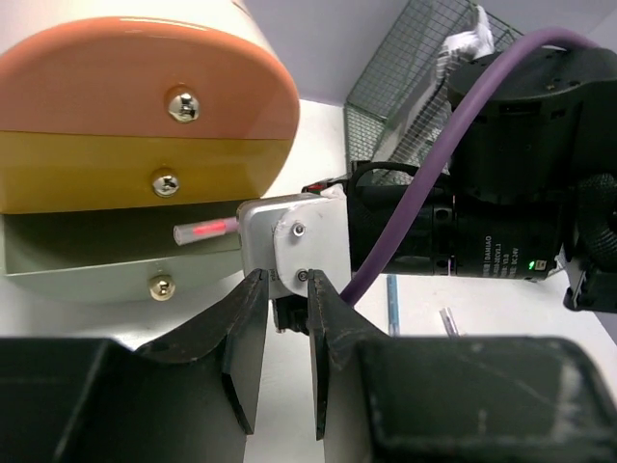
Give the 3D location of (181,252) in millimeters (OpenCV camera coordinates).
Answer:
(-103, 15, 325)

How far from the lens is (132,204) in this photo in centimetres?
30.5

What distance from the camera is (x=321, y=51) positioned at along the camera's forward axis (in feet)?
2.090

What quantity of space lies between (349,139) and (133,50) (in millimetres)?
511

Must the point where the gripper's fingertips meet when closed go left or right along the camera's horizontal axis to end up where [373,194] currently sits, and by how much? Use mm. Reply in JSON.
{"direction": "right", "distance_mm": 48}

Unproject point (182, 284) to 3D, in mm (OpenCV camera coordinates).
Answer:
(-111, 46, 353)

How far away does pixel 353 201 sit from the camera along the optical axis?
0.709ft

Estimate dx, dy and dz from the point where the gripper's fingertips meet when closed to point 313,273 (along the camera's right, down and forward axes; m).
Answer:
(0.010, -0.003, -0.012)

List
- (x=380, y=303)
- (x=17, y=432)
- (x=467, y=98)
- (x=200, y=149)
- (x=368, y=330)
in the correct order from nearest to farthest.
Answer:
(x=17, y=432) → (x=368, y=330) → (x=467, y=98) → (x=200, y=149) → (x=380, y=303)

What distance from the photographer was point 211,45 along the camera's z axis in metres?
0.225

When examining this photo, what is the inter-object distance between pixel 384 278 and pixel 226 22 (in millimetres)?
390

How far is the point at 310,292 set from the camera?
4.52 inches

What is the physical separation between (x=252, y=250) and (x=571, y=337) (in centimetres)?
70.7

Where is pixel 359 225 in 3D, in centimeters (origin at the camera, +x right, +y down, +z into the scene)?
(3.3, -0.6, 21.4)

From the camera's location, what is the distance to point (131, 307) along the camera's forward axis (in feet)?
1.200

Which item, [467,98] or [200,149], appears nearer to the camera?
[467,98]

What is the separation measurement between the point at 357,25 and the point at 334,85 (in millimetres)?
114

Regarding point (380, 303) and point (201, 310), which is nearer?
point (201, 310)

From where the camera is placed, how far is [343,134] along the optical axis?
0.689 metres

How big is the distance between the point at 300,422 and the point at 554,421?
384mm

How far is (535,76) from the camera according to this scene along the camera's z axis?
0.152 m

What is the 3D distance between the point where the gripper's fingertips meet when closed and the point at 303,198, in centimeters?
3.8

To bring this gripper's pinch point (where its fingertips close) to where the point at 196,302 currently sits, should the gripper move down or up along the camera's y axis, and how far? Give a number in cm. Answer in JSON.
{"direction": "down", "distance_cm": 5.3}

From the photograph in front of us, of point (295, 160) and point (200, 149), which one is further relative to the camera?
point (295, 160)

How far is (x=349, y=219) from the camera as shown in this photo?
21.5 centimetres

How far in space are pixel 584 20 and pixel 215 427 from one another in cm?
96.7

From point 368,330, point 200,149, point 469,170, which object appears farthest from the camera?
point 200,149
